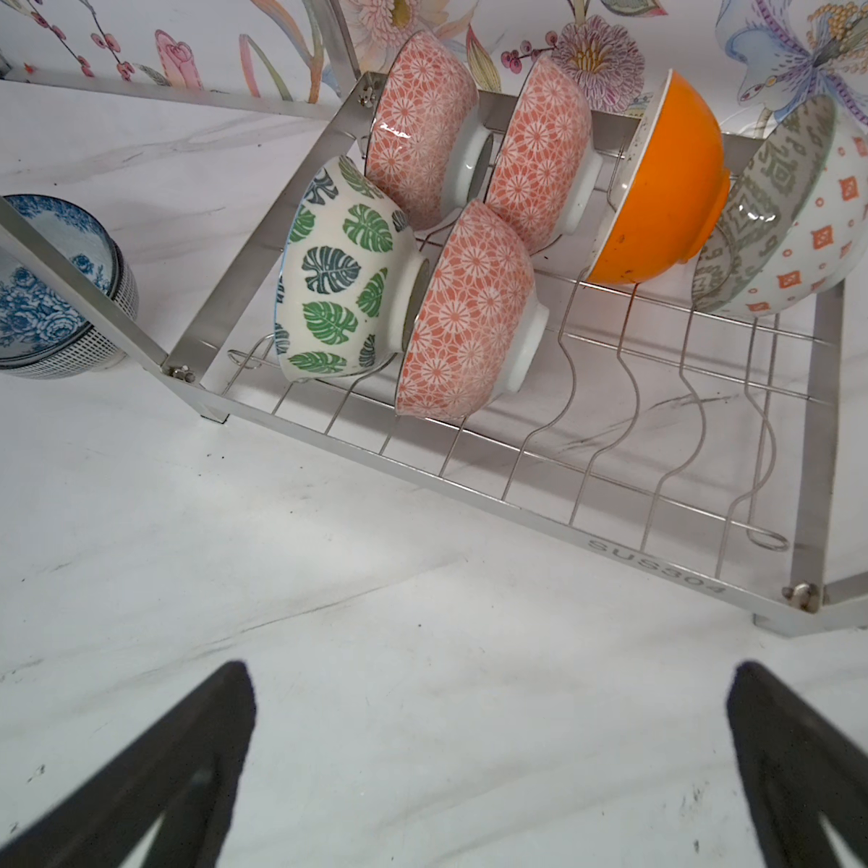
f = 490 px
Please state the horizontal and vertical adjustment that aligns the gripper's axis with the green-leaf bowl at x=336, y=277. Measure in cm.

7.5 cm left, then 4.0 cm up

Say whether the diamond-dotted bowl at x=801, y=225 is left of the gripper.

nope

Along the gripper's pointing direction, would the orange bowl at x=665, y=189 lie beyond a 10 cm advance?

yep

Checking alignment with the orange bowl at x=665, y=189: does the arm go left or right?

right

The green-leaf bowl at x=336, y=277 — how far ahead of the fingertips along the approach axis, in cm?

17.2 cm

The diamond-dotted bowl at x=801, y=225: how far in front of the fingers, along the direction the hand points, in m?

0.184 m

